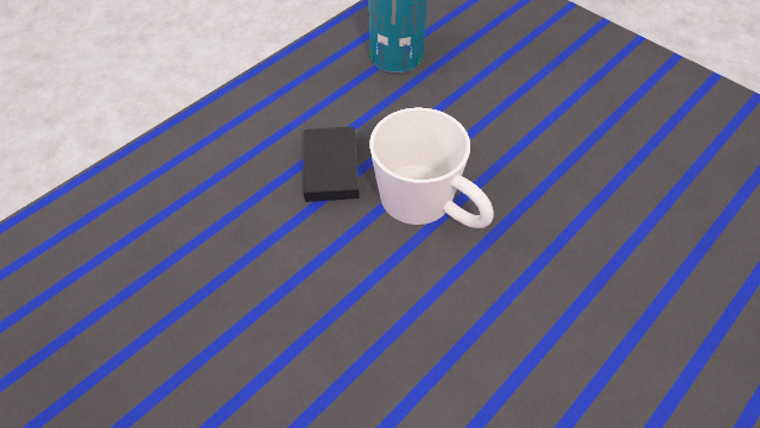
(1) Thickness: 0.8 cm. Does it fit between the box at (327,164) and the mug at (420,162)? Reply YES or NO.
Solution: YES
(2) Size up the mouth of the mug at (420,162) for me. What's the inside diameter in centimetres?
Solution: 6.9
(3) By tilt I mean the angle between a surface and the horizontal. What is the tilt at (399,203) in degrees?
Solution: 83
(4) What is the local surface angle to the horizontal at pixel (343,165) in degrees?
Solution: 0
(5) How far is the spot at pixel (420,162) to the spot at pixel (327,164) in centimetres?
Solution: 7.9
